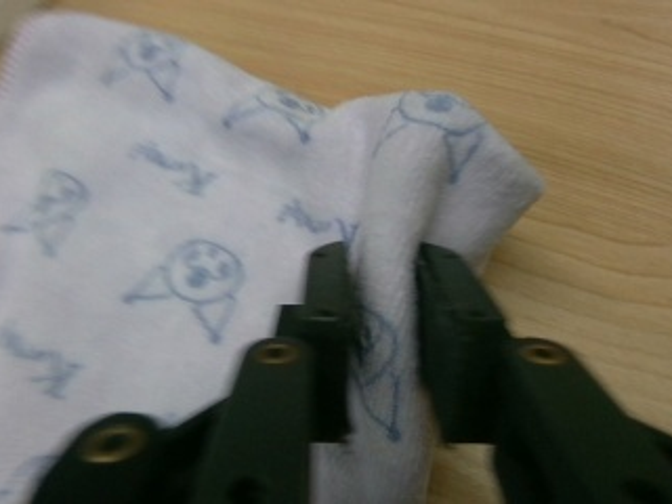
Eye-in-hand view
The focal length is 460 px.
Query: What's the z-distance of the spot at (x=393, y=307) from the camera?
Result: 8.3 cm.
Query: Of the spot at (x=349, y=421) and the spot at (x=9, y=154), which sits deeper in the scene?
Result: The spot at (x=9, y=154).
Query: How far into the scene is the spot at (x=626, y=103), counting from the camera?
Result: 15.3 cm.
